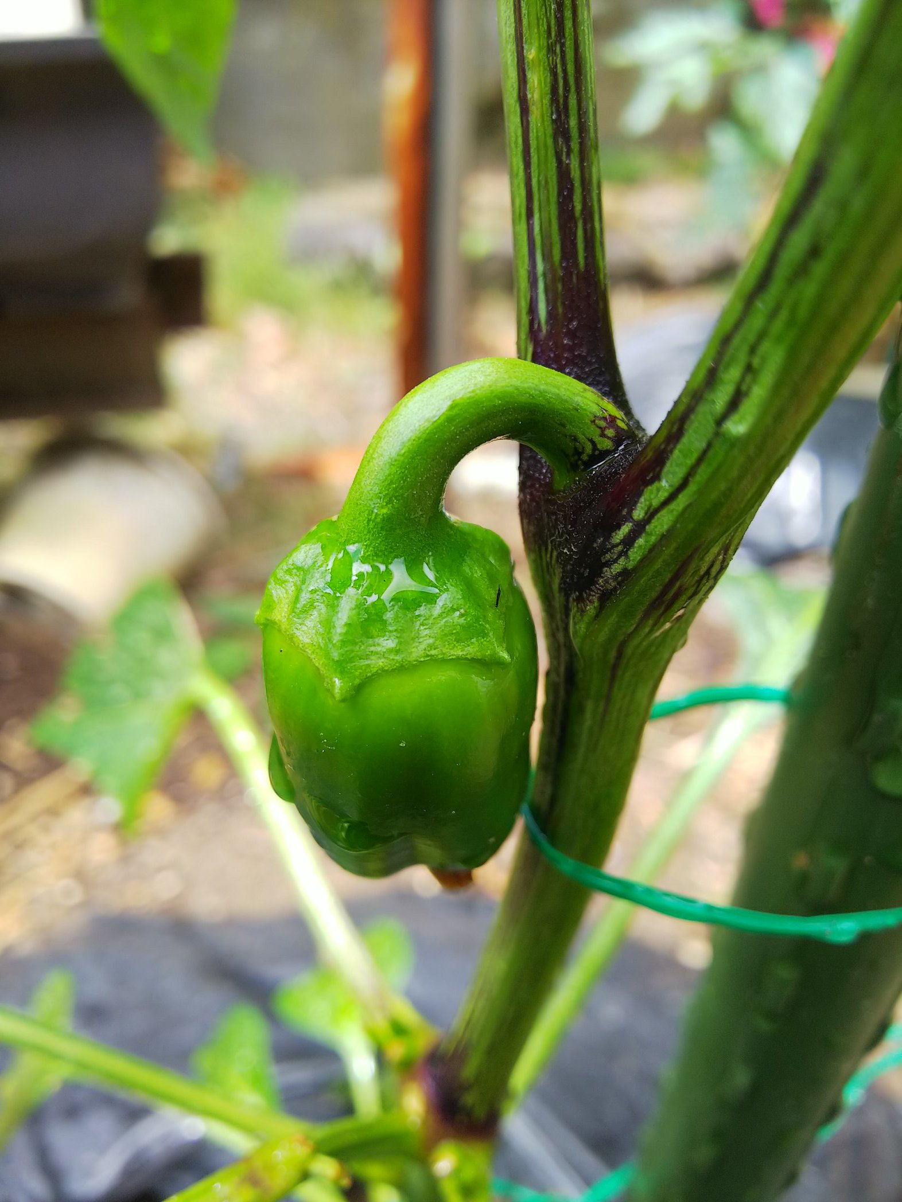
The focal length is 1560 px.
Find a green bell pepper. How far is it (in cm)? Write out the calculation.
Pixel: (420, 633)
Endpoints: (355, 871), (489, 359)
Size in the image = sqrt((489 - 355)^2 + (871 - 359)^2) = 529 px
Actual size ≈ 5.7 cm
Depth = focal length * actual size / size in the image = 1560 * 5.7 / 529 = 16.8 cm
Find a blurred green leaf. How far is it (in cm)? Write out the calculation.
Pixel: (128, 696)
Endpoints: (94, 780), (171, 583)
Size in the image = sqrt((171 - 94)^2 + (780 - 583)^2) = 212 px
Actual size ≈ 4.4 cm
Depth = focal length * actual size / size in the image = 1560 * 4.4 / 212 = 32.4 cm
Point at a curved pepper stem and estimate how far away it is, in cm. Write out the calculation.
Pixel: (474, 423)
Endpoints: (356, 476), (602, 397)
Size in the image = sqrt((602 - 356)^2 + (476 - 397)^2) = 258 px
Actual size ≈ 2.7 cm
Depth = focal length * actual size / size in the image = 1560 * 2.7 / 258 = 16.3 cm
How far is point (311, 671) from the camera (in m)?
0.168
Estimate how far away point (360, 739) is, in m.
0.169
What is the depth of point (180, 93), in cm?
22.7
